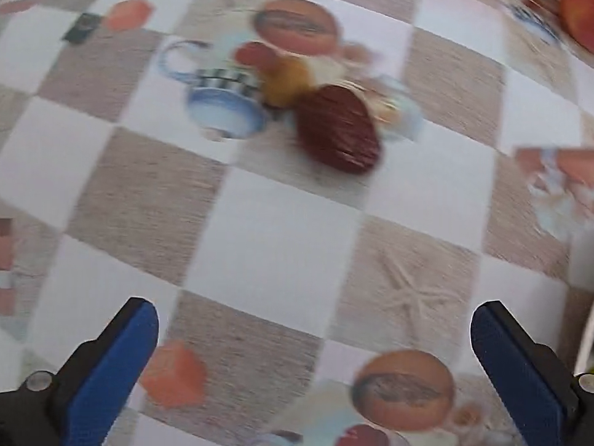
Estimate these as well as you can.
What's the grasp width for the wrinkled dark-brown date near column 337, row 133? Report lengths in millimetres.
About 33 millimetres across.
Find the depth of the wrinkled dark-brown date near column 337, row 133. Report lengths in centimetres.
Approximately 15.7 centimetres.
